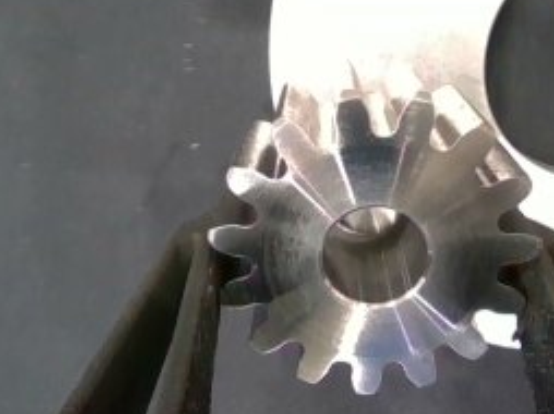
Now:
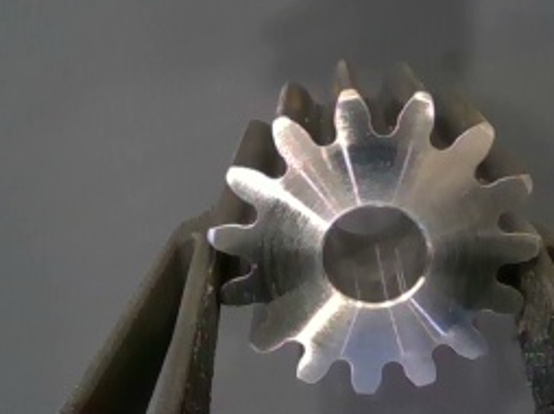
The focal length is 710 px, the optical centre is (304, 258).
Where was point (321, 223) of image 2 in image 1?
moved
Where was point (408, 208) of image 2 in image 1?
moved
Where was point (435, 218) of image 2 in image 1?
moved
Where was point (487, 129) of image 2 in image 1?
moved
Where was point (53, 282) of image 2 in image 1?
out of view
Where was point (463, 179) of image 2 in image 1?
moved
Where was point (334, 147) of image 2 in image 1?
moved
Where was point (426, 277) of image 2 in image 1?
moved
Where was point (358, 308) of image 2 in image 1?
moved
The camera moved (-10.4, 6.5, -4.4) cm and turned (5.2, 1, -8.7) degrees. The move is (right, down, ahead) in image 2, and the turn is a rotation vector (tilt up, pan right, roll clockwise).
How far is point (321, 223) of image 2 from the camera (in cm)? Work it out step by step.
In image 1: it moved, so can't triangulate
Depth by eye ≈ 10.6 cm
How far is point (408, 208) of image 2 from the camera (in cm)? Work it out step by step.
In image 1: it moved, so can't triangulate
Depth by eye ≈ 10.4 cm
